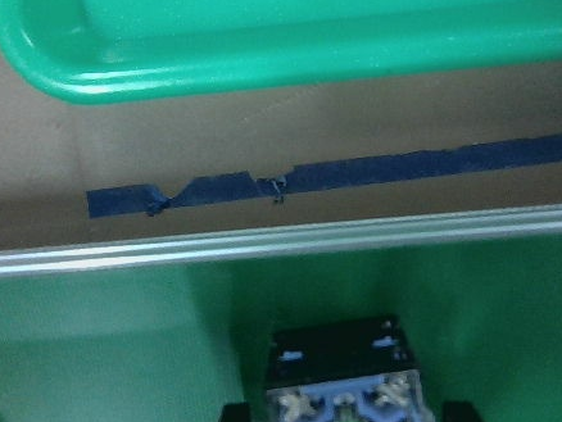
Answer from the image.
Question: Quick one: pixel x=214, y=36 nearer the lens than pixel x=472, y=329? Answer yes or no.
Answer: no

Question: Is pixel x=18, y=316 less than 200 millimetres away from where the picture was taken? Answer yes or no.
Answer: yes

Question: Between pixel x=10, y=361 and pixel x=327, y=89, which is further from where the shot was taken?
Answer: pixel x=327, y=89

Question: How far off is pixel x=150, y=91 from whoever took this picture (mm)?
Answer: about 184 millimetres

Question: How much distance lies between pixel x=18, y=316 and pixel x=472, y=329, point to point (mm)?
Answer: about 118 millimetres

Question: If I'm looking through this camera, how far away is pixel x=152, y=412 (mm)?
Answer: about 161 millimetres

